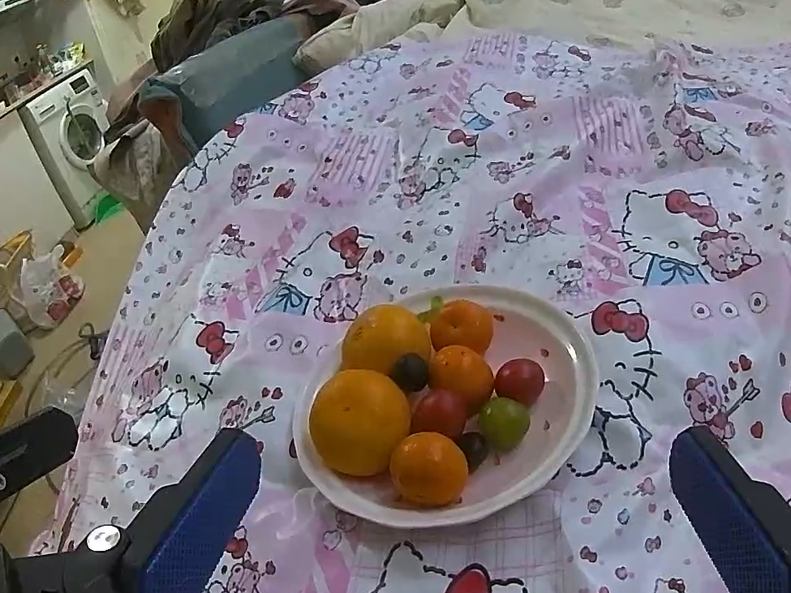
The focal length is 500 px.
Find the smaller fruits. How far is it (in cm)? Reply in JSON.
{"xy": [461, 375], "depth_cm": 30.2}
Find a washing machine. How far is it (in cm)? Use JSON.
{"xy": [75, 132], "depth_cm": 201.1}
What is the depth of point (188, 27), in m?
0.802
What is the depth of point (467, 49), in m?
0.766
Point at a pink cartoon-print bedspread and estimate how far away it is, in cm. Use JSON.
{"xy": [769, 254], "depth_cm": 33.3}
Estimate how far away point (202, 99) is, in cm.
54.6
